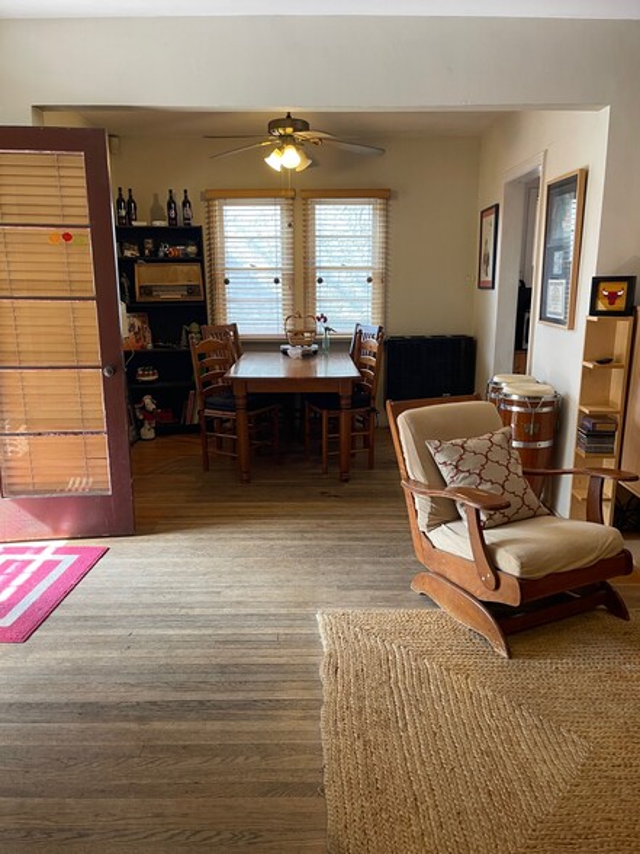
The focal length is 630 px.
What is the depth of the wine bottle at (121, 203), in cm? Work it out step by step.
Edge pixels: (119, 187), (121, 224)
True span ≈ 33.9 cm
Apparent span = sqrt((121 - 119)^2 + (224 - 187)^2) = 37 px
Distance = focal length * true span / apparent span = 630 * 33.9 / 37 = 577.2 cm
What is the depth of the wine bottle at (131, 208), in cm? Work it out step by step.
Edge pixels: (131, 188), (131, 225)
True span ≈ 33.3 cm
Apparent span = 225 - 188 = 37 px
Distance = focal length * true span / apparent span = 630 * 33.3 / 37 = 567.0 cm
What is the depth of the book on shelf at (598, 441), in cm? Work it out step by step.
Edge pixels: (576, 442), (615, 443)
True span ≈ 20.4 cm
Apparent span = sqrt((615 - 576)^2 + (443 - 442)^2) = 39 px
Distance = focal length * true span / apparent span = 630 * 20.4 / 39 = 329.5 cm
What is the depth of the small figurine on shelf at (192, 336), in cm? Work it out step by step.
Edge pixels: (190, 323), (190, 348)
True span ≈ 23.6 cm
Apparent span = 348 - 323 = 25 px
Distance = focal length * true span / apparent span = 630 * 23.6 / 25 = 594.7 cm
